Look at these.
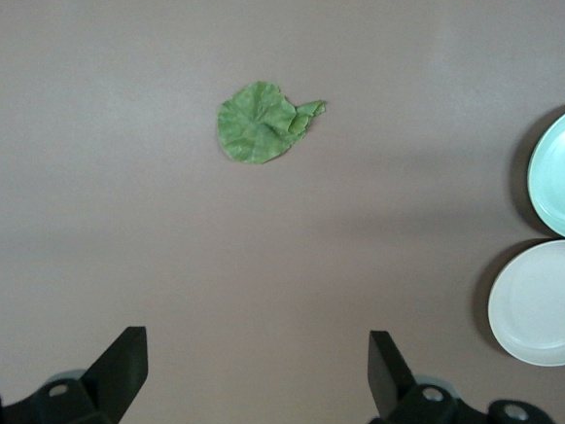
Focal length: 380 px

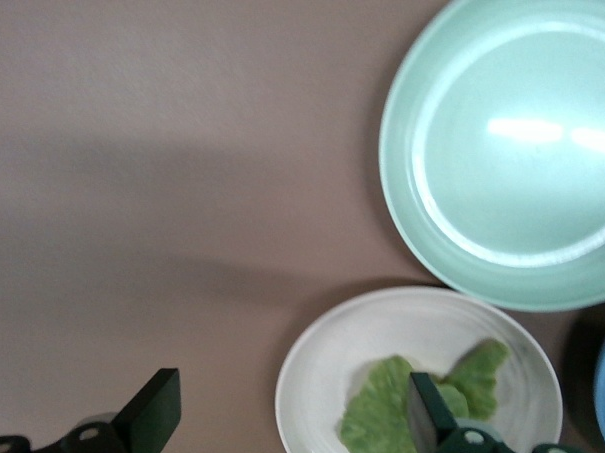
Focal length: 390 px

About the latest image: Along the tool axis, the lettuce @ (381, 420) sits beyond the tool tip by 12cm.
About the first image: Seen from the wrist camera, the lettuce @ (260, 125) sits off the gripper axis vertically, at 14cm up.
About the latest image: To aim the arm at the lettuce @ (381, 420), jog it 6cm right and 8cm down.
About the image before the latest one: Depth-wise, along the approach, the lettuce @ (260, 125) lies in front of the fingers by 38cm.
